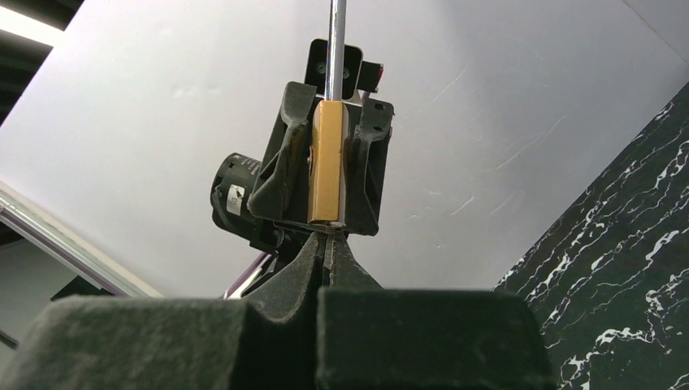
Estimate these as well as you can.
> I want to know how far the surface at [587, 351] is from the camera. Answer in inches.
17.7 in.
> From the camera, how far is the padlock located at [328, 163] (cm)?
12.9 cm.
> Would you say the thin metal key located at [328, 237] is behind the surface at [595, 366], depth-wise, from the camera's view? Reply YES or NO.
NO.
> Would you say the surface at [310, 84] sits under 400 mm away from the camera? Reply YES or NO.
YES.
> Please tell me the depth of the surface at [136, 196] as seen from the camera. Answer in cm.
70.3 cm.
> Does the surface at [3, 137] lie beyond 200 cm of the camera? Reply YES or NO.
NO.
